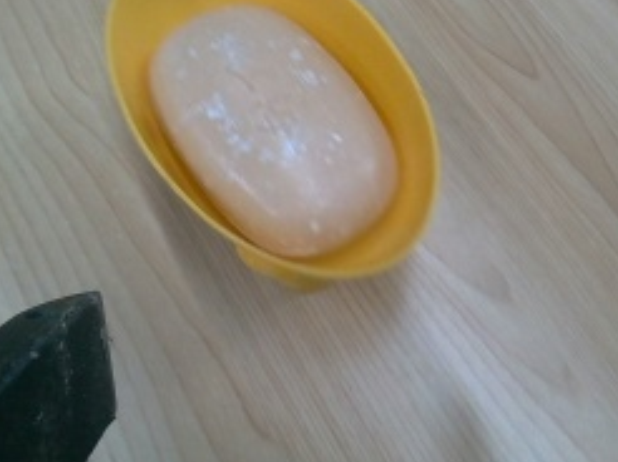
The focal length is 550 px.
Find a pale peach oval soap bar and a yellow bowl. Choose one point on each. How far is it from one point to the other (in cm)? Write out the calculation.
Pale peach oval soap bar: pixel (275, 129), depth ≈ 16.0 cm
Yellow bowl: pixel (337, 31), depth ≈ 17.8 cm
Gap in the image plane ≈ 4.2 cm
Depth gap = 17.8 − 16.0 = 1.8 cm
Straight-line distance = √(gap in the image plane² + depth gap²) = √(4.2² + 1.8²) = 4.6 cm
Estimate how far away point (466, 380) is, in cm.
18.0
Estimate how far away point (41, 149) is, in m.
0.215
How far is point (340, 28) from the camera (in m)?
0.178
